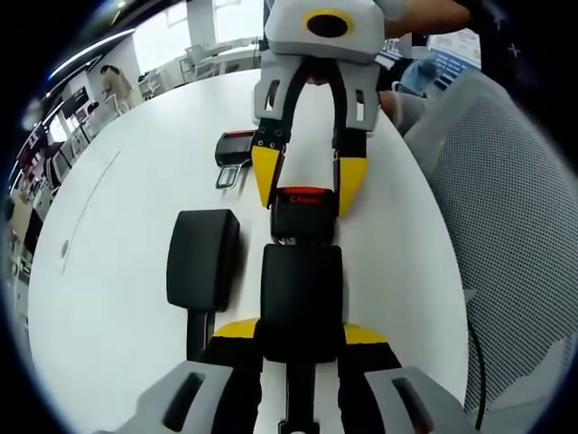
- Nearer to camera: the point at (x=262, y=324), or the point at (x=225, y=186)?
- The point at (x=262, y=324).
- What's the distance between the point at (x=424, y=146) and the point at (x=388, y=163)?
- 7.4 cm.
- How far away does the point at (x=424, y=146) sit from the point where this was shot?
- 20.6 cm.
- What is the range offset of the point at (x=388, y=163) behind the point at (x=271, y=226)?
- 6.2 cm.
